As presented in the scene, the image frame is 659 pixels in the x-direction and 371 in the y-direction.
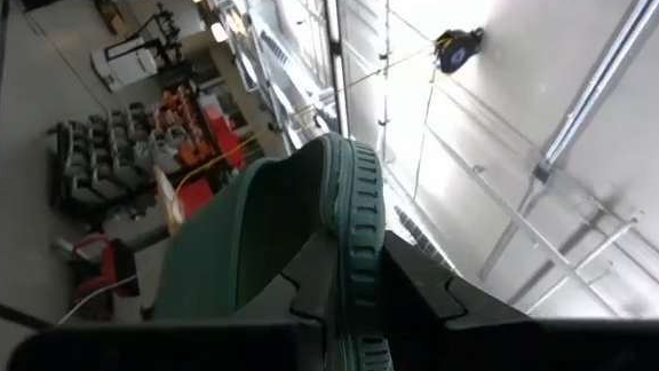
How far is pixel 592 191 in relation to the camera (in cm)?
228.3

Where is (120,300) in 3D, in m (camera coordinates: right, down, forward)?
(-1.553, 0.855, 2.699)

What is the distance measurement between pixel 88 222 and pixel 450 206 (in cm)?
344.6

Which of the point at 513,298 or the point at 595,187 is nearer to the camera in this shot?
the point at 595,187

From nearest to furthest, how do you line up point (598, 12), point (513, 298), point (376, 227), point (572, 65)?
point (376, 227), point (598, 12), point (572, 65), point (513, 298)

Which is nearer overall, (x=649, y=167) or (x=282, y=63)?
(x=649, y=167)

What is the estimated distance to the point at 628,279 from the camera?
2.314 meters

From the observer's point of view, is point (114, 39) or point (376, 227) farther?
point (114, 39)

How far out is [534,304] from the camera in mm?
3369

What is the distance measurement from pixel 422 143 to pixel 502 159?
109.7 centimetres

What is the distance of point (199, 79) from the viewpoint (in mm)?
5308

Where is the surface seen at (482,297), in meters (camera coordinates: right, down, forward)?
(0.027, 0.020, 0.067)

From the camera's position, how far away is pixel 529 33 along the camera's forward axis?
2.169m

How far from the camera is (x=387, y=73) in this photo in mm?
3798

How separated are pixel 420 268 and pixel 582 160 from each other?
2.641m

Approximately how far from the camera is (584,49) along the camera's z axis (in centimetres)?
192.1

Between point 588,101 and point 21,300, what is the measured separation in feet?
10.570

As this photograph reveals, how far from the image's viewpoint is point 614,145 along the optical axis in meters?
2.014

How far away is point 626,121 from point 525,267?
172.9 centimetres

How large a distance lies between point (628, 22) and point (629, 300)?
1.732 metres

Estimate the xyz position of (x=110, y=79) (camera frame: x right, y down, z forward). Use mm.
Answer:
(-2951, -1423, 4886)

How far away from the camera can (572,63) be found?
2.019m

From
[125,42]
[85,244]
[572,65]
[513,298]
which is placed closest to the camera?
[572,65]
